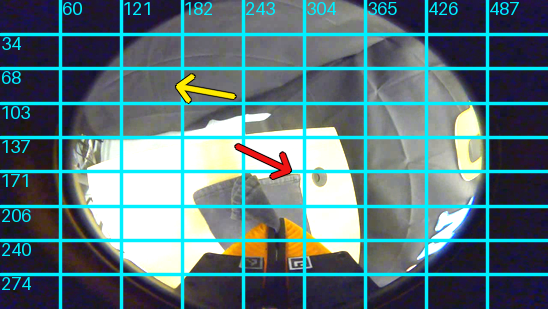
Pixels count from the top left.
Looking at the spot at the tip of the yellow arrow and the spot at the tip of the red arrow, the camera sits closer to the spot at the tip of the red arrow.
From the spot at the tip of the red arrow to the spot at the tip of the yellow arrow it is 62.1 cm.
